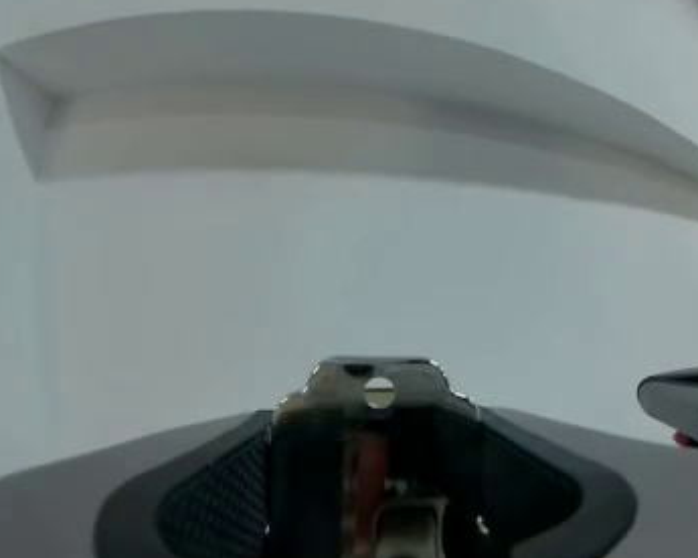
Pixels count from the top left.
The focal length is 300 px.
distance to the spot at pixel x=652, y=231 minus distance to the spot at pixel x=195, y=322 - 17 cm
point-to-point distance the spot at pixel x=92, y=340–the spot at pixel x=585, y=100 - 87 cm
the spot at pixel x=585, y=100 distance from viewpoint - 38 cm
